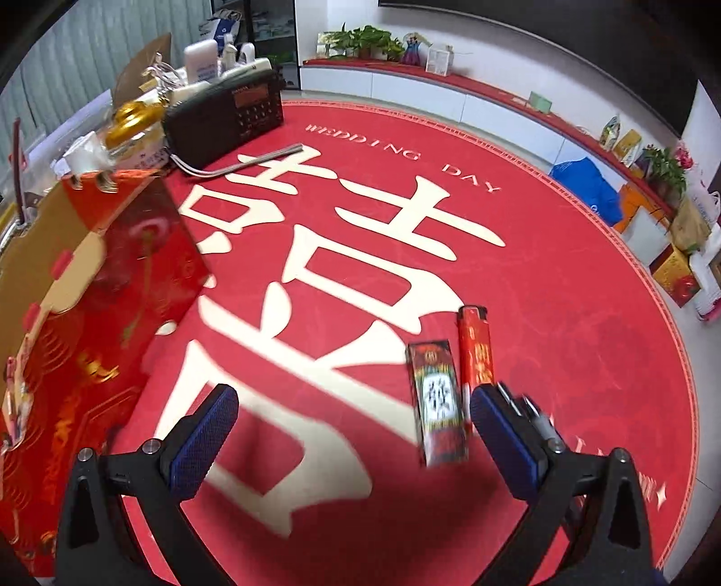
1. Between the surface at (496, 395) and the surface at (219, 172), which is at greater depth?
the surface at (219, 172)
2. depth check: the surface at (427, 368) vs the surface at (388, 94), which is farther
the surface at (388, 94)
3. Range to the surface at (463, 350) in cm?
approximately 14.8 cm
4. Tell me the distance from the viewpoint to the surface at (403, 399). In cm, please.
approximately 14.0 cm
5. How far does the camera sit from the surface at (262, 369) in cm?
approximately 14.7 cm
